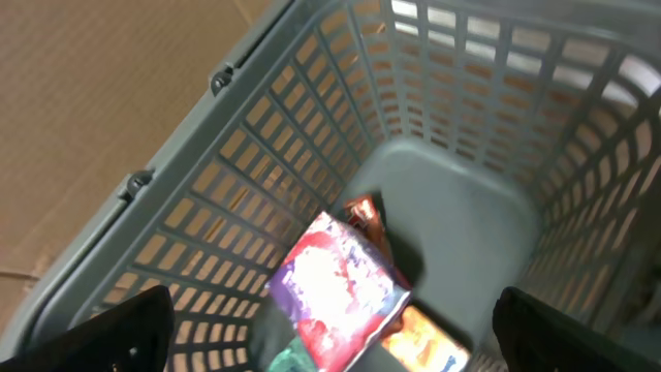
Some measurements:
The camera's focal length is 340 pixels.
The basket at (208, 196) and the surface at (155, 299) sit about 21.5 centimetres from each other.
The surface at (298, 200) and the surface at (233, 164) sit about 11.2 centimetres from each other.
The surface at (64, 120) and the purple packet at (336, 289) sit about 31.1 centimetres from each other.
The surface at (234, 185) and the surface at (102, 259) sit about 11.6 centimetres from each other.
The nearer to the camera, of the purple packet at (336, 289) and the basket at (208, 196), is the basket.
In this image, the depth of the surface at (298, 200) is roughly 39.2 centimetres.
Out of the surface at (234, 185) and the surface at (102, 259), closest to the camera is the surface at (102, 259).
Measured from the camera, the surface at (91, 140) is 34.2 centimetres away.
